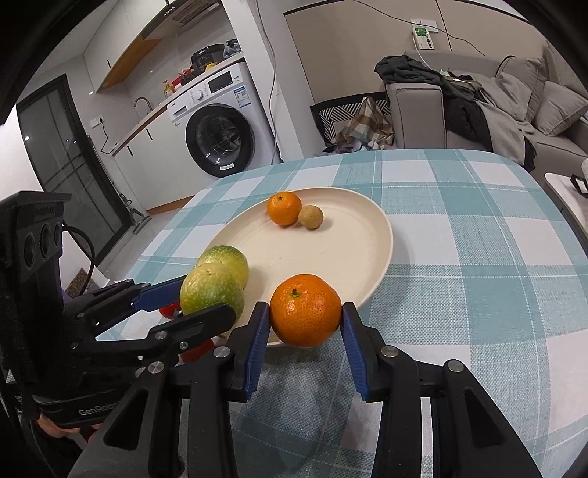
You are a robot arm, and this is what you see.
Locate a cream plate and estimate the distance from the camera (millimetres). -> column 330, row 254, 212 mm
Which of point column 232, row 78 and the tangerine near column 283, row 209 is at the greater distance from the camera? -> point column 232, row 78
Give a pixel on the washing machine, and its distance along the optical axis in millimetres. -> column 220, row 139, 1303 mm
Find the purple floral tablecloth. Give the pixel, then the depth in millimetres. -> Not found
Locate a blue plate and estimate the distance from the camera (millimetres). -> Blue plate not visible
Who's farther from the camera here, point column 484, row 326 or the small brown longan? -> small brown longan
